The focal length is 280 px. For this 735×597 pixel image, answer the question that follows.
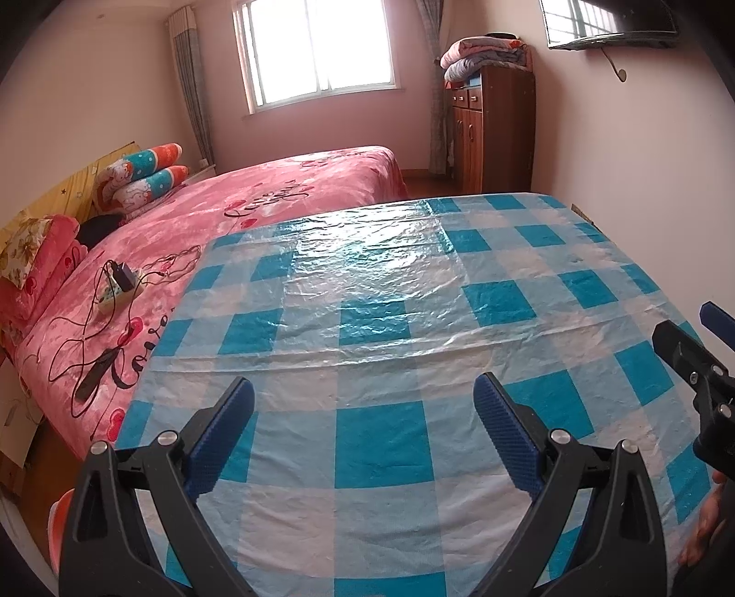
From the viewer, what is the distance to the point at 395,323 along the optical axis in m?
0.232

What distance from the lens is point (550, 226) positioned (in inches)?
12.84

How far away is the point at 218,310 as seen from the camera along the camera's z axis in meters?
0.280

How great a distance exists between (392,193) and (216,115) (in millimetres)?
2319

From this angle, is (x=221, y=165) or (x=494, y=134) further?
(x=221, y=165)

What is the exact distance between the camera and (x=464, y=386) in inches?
6.92

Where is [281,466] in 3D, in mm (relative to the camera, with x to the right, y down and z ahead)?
(-51, 103, 148)

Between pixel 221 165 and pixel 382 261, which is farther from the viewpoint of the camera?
pixel 221 165

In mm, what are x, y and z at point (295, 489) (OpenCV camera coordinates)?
(-40, 112, 136)

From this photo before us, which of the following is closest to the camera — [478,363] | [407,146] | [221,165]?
[478,363]

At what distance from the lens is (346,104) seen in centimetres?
205.5

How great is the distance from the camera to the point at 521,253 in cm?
28.6

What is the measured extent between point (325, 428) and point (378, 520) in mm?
69

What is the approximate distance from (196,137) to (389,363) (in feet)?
10.255

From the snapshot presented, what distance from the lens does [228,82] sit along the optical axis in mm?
1902

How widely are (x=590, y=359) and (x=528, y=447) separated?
167 millimetres

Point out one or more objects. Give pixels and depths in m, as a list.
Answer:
- pink blanket [257,201]: 0.859 m
- wooden cabinet [496,132]: 1.159 m

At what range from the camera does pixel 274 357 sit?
0.720ft
